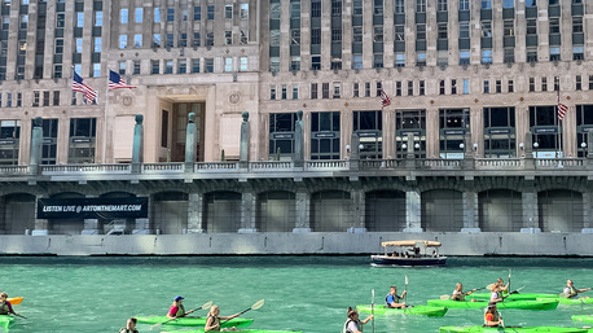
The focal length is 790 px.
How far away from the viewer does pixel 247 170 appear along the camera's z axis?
7296 cm

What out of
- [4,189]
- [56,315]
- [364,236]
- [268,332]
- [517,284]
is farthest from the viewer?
[4,189]

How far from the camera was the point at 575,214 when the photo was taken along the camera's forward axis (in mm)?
69460

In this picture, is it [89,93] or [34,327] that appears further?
[89,93]

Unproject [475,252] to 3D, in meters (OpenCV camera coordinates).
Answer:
(14.60, 6.99, 63.55)

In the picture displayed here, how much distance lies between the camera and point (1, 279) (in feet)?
178

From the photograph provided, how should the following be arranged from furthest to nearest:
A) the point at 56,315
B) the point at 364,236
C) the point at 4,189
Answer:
the point at 4,189 → the point at 364,236 → the point at 56,315

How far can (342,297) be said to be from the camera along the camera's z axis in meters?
41.8

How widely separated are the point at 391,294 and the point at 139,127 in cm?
4775

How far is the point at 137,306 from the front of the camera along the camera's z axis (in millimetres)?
39634

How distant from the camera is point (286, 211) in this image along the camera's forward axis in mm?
76796

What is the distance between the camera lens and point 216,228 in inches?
3096

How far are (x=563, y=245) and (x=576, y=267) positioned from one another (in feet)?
21.3

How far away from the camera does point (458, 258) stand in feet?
208

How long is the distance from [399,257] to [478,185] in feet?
53.3

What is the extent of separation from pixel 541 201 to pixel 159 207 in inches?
1447

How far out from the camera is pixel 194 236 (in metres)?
69.0

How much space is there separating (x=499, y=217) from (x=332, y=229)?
15.8 m

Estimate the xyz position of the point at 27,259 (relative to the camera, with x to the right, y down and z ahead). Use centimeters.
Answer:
(-2207, 768, 6837)

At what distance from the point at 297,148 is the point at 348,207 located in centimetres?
751

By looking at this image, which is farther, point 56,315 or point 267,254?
point 267,254

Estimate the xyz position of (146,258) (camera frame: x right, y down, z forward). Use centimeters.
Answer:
(-1246, 771, 6843)

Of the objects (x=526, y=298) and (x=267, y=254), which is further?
(x=267, y=254)
